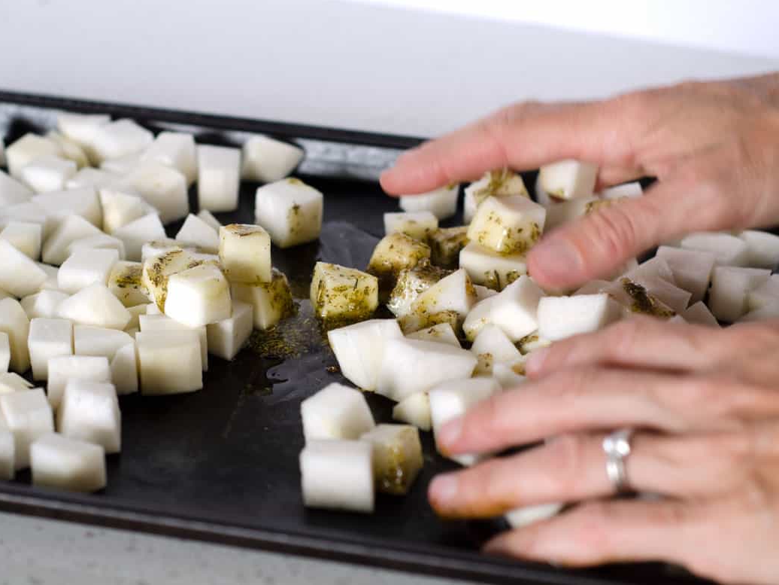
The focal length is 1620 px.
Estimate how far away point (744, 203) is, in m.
0.534
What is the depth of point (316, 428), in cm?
51.0
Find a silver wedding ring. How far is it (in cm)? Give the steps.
Pixel: (617, 458)
Endpoints: (617, 430), (618, 493)
Span in the image = √((618 - 617)² + (493 - 430)²) = 63 px
Real span ≈ 1.8 cm
Depth = focal length · real span / span in the image = 1620 · 1.8 / 63 = 46.3 cm
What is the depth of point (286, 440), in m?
0.521
